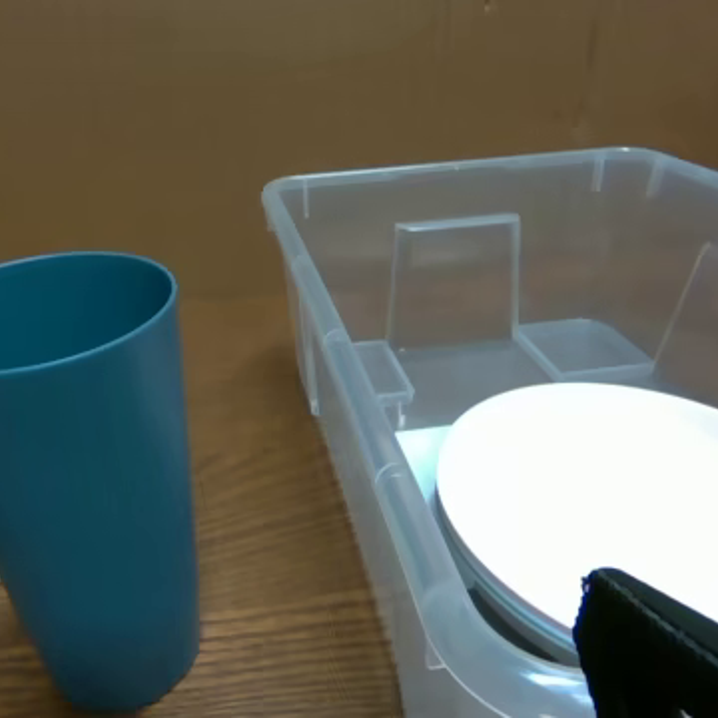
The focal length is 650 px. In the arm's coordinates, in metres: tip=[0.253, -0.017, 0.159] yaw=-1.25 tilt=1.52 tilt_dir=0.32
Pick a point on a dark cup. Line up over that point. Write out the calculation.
Dark cup: at (106, 551)
Spot straight below the gripper: below the picture
Gap right in the picture: about -0.055 m
Gap up in the picture: about 0.087 m
Picture right, in the arm's axes = (cos(yaw), sin(yaw)) = (cos(-1.25), sin(-1.25)) = (0.315, -0.949)
Picture up, in the arm's axes = (-sin(yaw), cos(yaw)) = (0.949, 0.315)
Move = gap right * picture right + gap up * picture up = -0.055 * (0.315, -0.949) + 0.087 * (0.949, 0.315) = (0.065, 0.080) m
New position = tip + move = (0.253, -0.017) + (0.065, 0.080) = (0.318, 0.063) m
Length of the move = sqrt(0.065^2 + 0.080^2) = 0.103 m
Lined up before moving (within 0.02 m)? 0.103 >= 0.02, so no
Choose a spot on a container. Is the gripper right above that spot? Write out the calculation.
Container: at (495, 276)
Spot straight below the gripper: below the picture
Gap right in the picture: about 0.164 m
Gap up in the picture: about 0.382 m
Picture right, in the arm's axes = (cos(yaw), sin(yaw)) = (cos(-1.25), sin(-1.25)) = (0.315, -0.949)
Picture up, in the arm's axes = (-sin(yaw), cos(yaw)) = (0.949, 0.315)
Move = gap right * picture right + gap up * picture up = 0.164 * (0.315, -0.949) + 0.382 * (0.949, 0.315) = (0.414, -0.035) m
New position = tip + move = (0.253, -0.017) + (0.414, -0.035) = (0.667, -0.052) m
Length of the move = sqrt(0.414^2 + (-0.035)^2) = 0.415 m
Lined up (within 0.02 m)? 0.415 >= 0.02, so no
